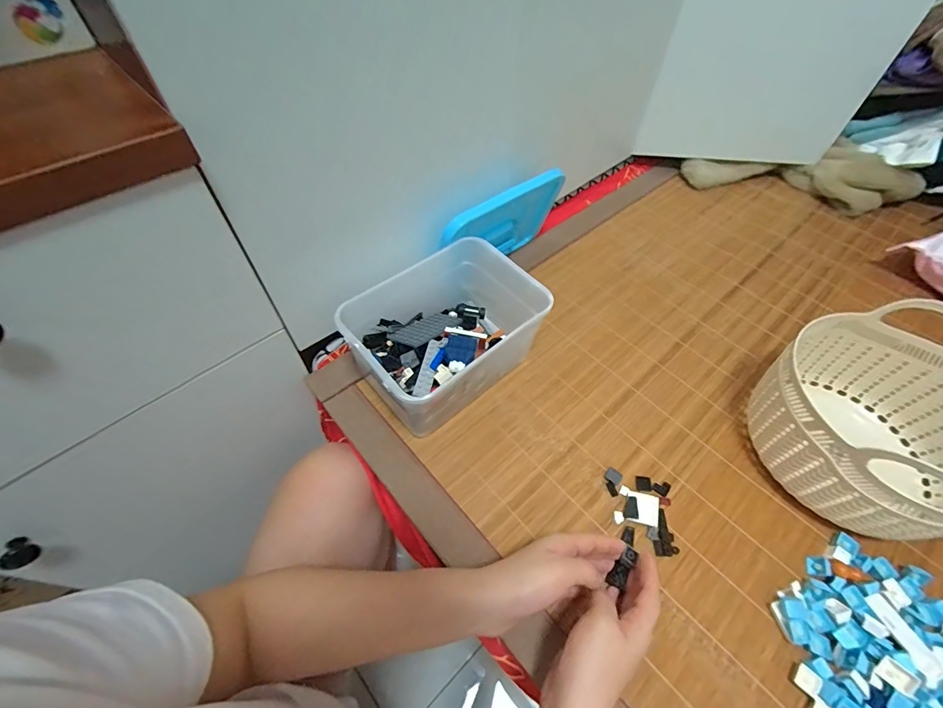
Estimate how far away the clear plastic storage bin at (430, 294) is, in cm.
49.4
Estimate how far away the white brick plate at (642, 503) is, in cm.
43.6
